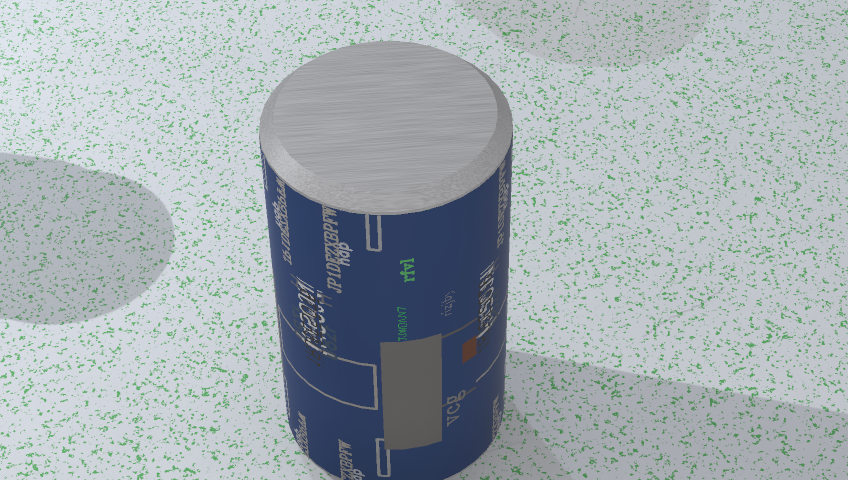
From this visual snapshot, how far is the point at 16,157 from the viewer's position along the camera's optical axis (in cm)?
63.9

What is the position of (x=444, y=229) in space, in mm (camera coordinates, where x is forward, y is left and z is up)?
(459, -5, 3)

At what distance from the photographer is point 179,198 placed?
62.4 centimetres

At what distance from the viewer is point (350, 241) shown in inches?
18.05

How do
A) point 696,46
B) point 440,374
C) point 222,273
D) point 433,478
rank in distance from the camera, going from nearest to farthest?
point 440,374
point 433,478
point 222,273
point 696,46

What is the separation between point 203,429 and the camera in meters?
0.55

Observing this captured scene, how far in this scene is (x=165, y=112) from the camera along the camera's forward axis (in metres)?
0.66

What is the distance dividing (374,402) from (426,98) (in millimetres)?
88

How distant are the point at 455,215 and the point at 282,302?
0.07 m

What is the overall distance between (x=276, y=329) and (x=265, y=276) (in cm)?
2.4

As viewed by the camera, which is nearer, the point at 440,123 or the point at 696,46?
the point at 440,123

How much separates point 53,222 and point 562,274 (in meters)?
0.17

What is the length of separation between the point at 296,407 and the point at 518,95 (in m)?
0.18

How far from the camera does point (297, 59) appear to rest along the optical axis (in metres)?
0.68

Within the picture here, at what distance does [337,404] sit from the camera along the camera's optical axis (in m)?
0.51

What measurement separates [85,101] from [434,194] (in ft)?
0.81

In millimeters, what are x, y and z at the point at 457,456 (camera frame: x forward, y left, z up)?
(528, -10, -63)

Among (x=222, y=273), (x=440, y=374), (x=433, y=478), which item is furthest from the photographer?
(x=222, y=273)

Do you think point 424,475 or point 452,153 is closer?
point 452,153

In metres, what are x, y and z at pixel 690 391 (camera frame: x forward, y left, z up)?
(0.561, -0.082, -0.047)

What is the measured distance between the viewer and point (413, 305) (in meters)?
0.47

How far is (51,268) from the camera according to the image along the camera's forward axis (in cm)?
60.1

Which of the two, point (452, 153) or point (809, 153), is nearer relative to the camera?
point (452, 153)
